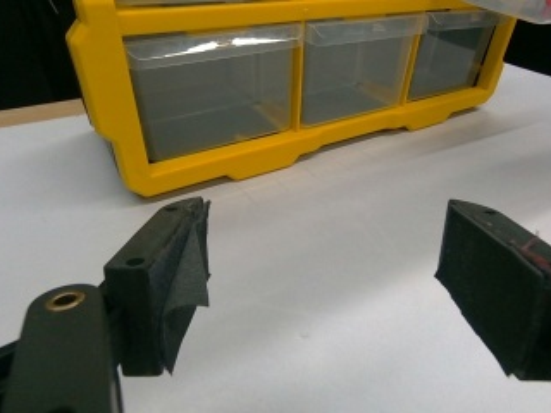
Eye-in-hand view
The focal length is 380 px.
<question>Where along the depth axis is point [233, 300], counting from the camera? Measure in m. Digits only.</question>
<answer>0.198</answer>
<question>Point [269, 116] is how far from the camera? Measure in m. Digits only.</question>
<answer>0.289</answer>
<question>Roughly how far is point [441, 228] from point [438, 224] in the actual scene? Measure in m. Digits only.</question>
<answer>0.004</answer>
<question>Quick check: how far is point [403, 252] from point [465, 281]? Measure in m. Digits only.</question>
<answer>0.144</answer>
<question>In this picture, how far from the camera is point [403, 252]? Measure in m. Digits only.</question>
<answer>0.230</answer>
